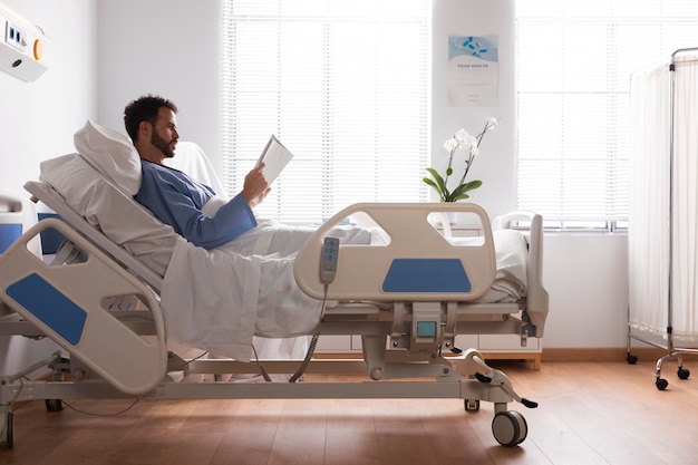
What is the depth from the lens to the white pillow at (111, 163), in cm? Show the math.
Edge pixels: (75, 132), (139, 187)
Real size across the line of sight: about 27.9 cm
Size in the image = sqrt((139 - 75)^2 + (187 - 132)^2) = 84 px
Focal length: about 810 px
Distance from the camera = focal length * real size / size in the image = 810 * 27.9 / 84 = 269.0 cm
